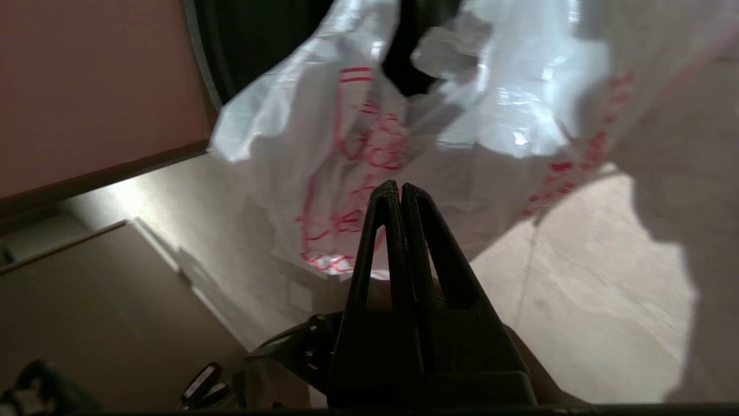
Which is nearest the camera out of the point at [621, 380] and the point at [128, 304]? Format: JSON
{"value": "point at [621, 380]"}
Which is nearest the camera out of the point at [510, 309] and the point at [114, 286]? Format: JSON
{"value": "point at [510, 309]"}
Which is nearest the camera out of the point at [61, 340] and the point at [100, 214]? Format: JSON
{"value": "point at [61, 340]"}
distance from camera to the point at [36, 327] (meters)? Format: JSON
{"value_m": 1.052}
